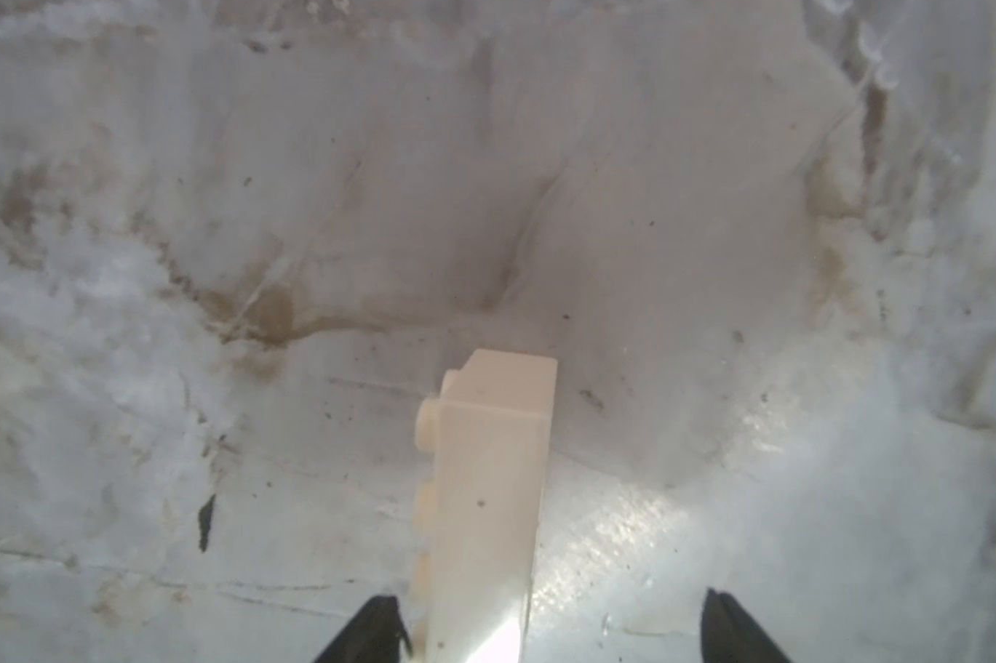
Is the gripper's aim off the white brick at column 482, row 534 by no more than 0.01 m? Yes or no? No
